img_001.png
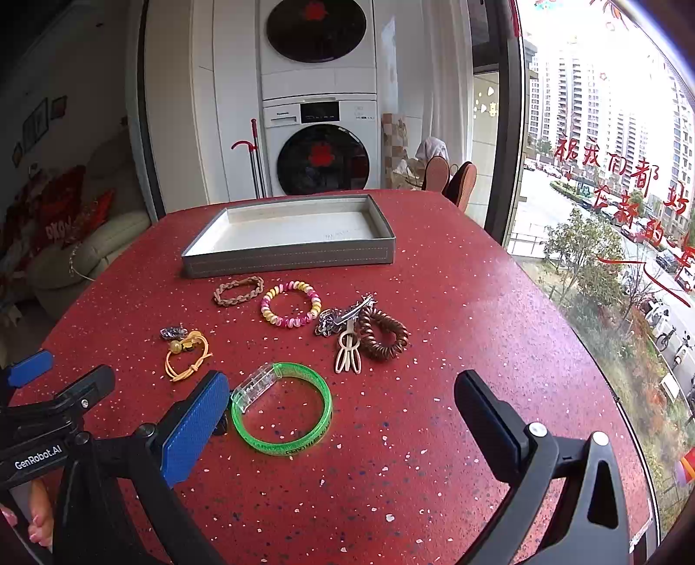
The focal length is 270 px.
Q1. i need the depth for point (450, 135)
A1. Roughly 103.1 centimetres

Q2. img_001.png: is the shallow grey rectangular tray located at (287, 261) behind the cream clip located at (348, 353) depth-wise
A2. Yes

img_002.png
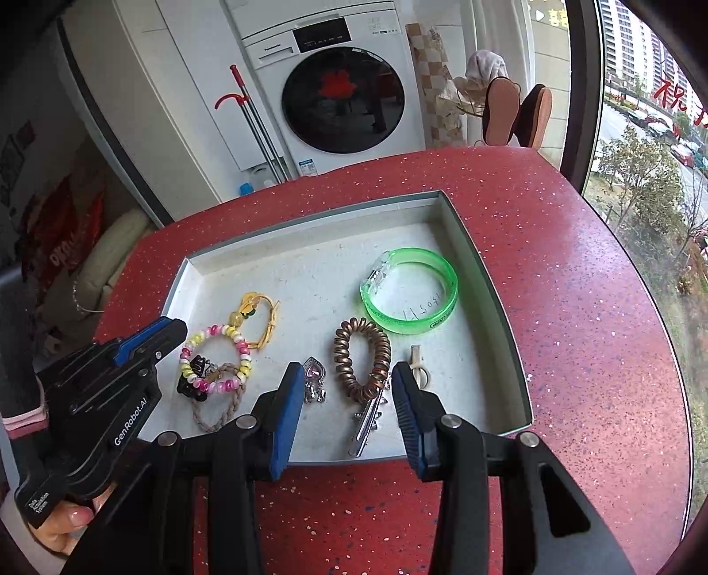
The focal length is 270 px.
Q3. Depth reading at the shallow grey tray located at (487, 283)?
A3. Roughly 16.6 centimetres

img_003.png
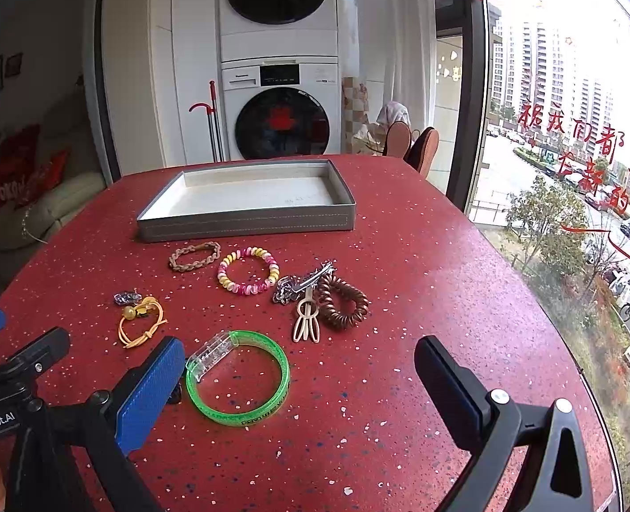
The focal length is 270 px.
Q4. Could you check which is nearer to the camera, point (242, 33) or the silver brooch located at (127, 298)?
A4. The silver brooch located at (127, 298)

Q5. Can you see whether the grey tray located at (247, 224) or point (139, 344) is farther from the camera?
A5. The grey tray located at (247, 224)

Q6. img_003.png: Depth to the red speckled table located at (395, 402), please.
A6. Roughly 16.4 centimetres

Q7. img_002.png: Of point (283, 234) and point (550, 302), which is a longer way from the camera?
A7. Point (283, 234)

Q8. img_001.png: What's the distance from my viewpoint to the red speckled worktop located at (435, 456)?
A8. Roughly 14.9 centimetres

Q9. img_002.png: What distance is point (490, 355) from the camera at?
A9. Roughly 16.3 centimetres

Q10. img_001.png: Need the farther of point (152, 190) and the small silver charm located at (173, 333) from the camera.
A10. Point (152, 190)

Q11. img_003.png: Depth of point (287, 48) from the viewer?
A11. Roughly 104.4 centimetres

